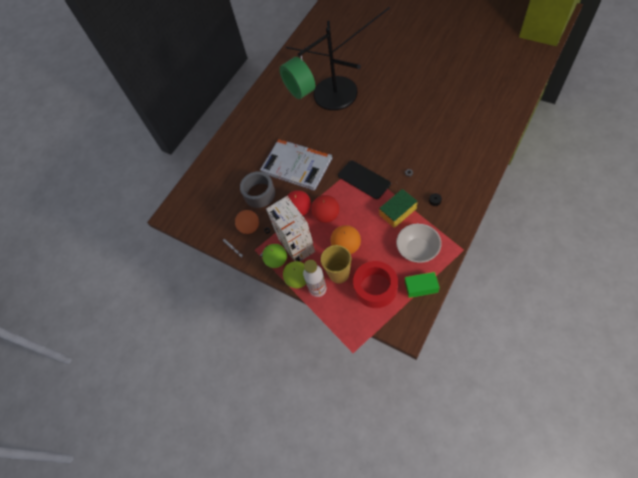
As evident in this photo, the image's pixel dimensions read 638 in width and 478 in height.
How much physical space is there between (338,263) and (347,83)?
646mm

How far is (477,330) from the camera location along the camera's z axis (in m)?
1.804

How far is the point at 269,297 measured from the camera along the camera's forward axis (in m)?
1.959

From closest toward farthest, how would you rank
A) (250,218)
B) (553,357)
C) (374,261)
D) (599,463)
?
(374,261), (250,218), (599,463), (553,357)

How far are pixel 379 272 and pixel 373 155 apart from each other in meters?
0.387

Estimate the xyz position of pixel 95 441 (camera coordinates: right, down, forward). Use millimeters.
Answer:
(-836, 758, 1770)

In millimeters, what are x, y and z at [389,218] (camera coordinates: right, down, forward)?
(189, -55, 1299)

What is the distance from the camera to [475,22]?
1.646m

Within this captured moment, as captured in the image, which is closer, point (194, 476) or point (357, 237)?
point (357, 237)

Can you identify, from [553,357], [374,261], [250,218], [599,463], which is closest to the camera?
[374,261]

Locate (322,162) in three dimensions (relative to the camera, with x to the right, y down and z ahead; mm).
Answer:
(10, -227, 1431)

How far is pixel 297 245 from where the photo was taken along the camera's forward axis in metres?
1.228

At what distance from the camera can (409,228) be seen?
1280 millimetres

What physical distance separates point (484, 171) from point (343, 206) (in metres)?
0.410

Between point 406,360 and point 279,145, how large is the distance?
911 millimetres

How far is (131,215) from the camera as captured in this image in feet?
7.317

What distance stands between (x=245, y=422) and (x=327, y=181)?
94.6 centimetres

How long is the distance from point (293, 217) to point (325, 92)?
0.579m

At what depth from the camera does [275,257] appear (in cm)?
125.6

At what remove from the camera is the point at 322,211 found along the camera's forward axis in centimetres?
129.4

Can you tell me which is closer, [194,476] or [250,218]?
[250,218]

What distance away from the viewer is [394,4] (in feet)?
5.698
